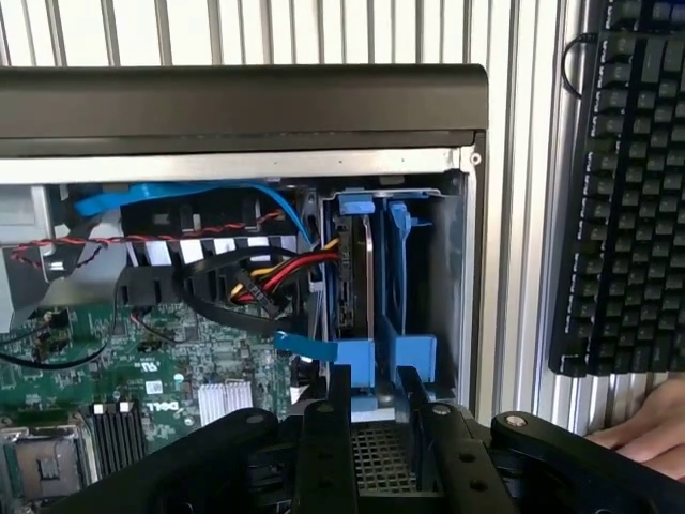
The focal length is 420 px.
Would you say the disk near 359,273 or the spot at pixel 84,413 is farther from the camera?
spot at pixel 84,413
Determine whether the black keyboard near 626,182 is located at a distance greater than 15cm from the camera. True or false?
True
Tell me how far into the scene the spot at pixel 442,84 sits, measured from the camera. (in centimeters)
18.1
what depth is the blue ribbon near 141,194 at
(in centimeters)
18.6
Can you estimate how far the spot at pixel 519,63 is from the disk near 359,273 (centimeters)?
25.8
